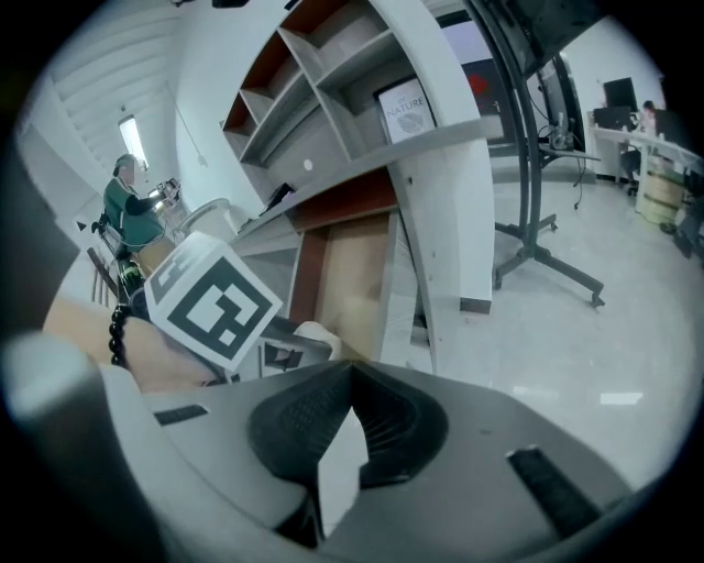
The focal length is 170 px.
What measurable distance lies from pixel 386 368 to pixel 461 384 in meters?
0.041

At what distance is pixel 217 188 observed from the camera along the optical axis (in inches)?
49.24

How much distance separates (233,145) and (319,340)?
1.032 m

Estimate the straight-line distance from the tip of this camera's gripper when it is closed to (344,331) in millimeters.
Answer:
161

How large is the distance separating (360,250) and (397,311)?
131 mm

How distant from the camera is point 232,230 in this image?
111.6 centimetres

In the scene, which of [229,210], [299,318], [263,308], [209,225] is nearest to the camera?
[263,308]

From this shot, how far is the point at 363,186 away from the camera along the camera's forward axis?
17.5cm

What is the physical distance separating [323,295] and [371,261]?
11.9 cm

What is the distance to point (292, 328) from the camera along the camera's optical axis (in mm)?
236

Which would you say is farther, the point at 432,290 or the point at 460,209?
the point at 460,209

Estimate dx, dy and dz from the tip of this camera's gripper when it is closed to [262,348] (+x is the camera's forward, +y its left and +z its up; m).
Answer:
(0.008, 0.065, -0.003)

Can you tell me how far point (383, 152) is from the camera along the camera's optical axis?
0.300ft

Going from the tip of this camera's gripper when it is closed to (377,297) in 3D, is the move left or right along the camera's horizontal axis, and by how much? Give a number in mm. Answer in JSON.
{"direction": "right", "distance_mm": 41}

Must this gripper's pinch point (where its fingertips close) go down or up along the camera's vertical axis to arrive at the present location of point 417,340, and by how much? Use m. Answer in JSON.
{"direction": "down", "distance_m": 0.085}

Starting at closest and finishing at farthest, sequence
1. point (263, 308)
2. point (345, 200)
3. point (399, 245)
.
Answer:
1. point (263, 308)
2. point (399, 245)
3. point (345, 200)

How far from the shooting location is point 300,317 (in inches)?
11.69

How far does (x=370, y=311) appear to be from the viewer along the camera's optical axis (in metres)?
0.238

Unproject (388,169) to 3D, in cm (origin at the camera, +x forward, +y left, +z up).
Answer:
(13.9, -3.3, 10.2)

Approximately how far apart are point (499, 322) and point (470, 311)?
0.535 ft

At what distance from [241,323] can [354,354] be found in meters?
0.183

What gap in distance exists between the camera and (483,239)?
49.6 cm

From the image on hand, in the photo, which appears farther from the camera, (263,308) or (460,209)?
(460,209)

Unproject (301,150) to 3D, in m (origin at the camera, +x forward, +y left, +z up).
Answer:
(0.594, 0.226, 0.550)

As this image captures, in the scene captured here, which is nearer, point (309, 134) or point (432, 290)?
point (432, 290)

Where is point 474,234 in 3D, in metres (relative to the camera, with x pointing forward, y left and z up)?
(0.501, -0.430, 0.150)

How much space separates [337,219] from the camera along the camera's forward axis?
0.219 m
